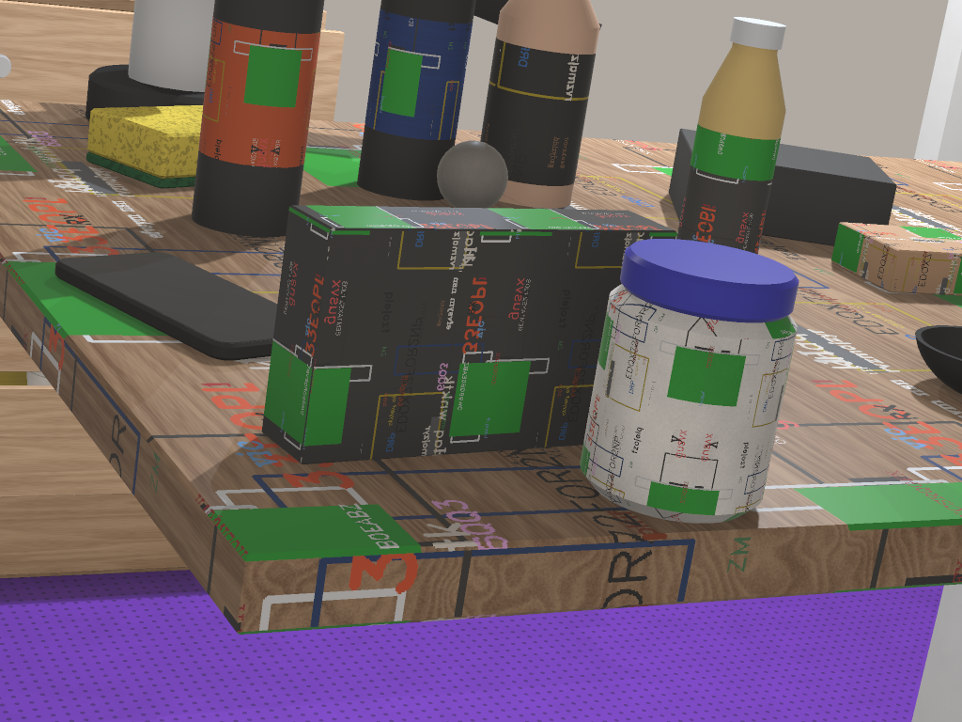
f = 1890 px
Prompt: Say whether the phone at pixel [178, 301] sits closer to the lens than the box at pixel [441, 328] does.
Response: nope

Prompt: Say whether the surface at [224, 10] sits closer to the lens than the surface at [124, 58] does.
Response: yep

Prompt: Say whether the surface at [7, 50] sits closer to the lens than the bottle at pixel [737, 141] does.
Response: nope

Prompt: Say whether the ball at pixel [472, 175] sits closer to the lens than the surface at [670, 607] does.
Response: yep

Prompt: Say whether the surface at [608, 679] sits closer to the lens than the surface at [682, 215] does.
Response: nope

